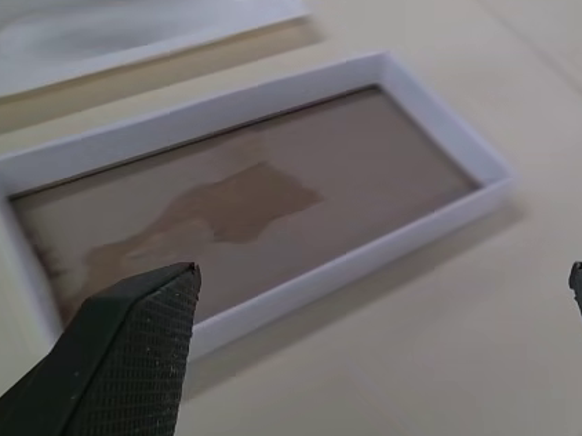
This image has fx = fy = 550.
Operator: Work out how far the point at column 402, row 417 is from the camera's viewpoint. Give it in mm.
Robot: 161 millimetres from the camera.
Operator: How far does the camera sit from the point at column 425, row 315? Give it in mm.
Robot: Depth: 184 millimetres.
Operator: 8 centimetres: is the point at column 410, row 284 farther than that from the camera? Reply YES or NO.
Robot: YES
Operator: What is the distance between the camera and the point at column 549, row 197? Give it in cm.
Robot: About 22.6 centimetres from the camera.
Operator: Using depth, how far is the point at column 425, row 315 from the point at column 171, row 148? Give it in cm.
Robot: The distance is about 12.1 centimetres.
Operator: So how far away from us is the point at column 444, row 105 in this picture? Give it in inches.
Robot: The depth is 9.7 inches.
